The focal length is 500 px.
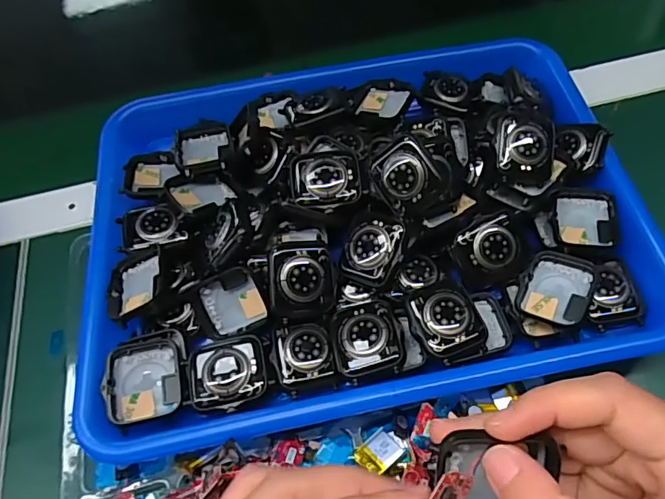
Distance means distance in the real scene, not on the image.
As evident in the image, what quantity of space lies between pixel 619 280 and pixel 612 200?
0.050m

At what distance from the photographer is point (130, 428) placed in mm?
264

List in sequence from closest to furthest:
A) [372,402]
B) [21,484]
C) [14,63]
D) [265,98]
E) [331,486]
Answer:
1. [331,486]
2. [372,402]
3. [21,484]
4. [265,98]
5. [14,63]

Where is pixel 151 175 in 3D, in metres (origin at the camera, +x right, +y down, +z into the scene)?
(-0.121, -0.050, 0.349)

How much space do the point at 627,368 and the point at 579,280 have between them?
0.064 m

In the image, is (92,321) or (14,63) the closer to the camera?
(92,321)

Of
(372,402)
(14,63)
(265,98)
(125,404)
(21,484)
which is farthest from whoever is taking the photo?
(14,63)

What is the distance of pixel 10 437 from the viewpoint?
311 mm

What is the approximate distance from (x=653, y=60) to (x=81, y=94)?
6.129ft

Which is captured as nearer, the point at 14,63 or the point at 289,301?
the point at 289,301

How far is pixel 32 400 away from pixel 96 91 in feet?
5.909

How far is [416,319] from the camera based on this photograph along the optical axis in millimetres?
265

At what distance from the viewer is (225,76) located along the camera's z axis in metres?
1.294

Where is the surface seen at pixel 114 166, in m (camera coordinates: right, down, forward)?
(-0.144, -0.055, 0.347)

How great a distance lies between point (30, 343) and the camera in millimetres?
347

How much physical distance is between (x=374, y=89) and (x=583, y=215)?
0.167 metres

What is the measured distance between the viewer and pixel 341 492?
0.561 ft

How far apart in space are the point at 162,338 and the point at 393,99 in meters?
0.216

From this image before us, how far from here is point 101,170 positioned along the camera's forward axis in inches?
13.42

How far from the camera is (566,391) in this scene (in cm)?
15.8

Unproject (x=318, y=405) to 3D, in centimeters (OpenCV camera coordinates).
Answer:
(-0.6, 7.9, 25.3)

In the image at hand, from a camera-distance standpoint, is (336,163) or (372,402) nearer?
(372,402)

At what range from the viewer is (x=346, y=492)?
0.171 metres
